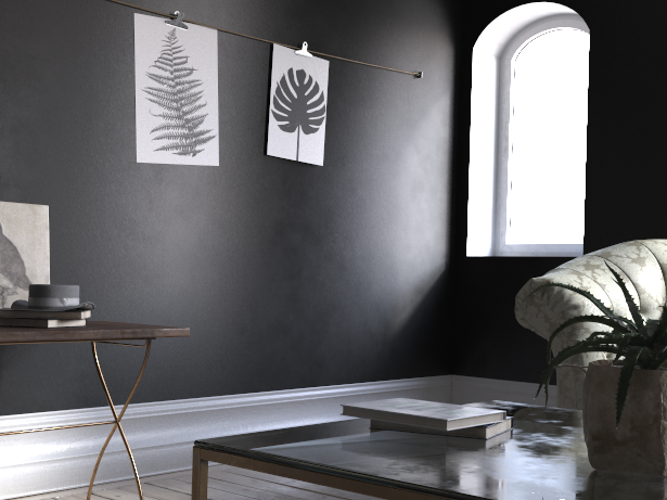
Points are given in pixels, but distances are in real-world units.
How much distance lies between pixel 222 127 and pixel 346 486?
3.26m

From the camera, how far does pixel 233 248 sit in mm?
4776

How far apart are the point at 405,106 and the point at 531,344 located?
1603mm

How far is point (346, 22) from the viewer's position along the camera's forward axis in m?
5.36

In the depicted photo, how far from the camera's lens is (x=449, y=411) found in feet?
6.88

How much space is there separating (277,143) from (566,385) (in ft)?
6.81

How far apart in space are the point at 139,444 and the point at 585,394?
297 cm

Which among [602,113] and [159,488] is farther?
[602,113]

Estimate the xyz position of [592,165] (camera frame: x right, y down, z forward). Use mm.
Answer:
(1484, -486, 5428)

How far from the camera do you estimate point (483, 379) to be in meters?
5.88

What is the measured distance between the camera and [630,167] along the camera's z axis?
526 centimetres

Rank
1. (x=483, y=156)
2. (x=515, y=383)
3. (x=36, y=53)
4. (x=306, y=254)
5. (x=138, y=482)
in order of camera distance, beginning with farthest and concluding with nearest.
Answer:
(x=483, y=156), (x=515, y=383), (x=306, y=254), (x=36, y=53), (x=138, y=482)

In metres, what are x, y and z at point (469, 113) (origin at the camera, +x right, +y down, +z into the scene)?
(0.86, -0.86, 6.06)

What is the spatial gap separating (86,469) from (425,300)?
96.0 inches

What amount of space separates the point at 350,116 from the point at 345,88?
16 centimetres

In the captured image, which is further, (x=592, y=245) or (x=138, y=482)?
(x=592, y=245)

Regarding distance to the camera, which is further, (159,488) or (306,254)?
(306,254)

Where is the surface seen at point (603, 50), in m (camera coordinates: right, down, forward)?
(1.54, -1.14, 5.42)

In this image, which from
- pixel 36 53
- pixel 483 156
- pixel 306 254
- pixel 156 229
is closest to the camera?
pixel 36 53

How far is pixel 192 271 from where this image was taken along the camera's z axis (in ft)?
15.1

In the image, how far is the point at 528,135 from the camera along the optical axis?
6138 millimetres

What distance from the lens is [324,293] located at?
5.23 metres

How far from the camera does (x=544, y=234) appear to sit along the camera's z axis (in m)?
6.02
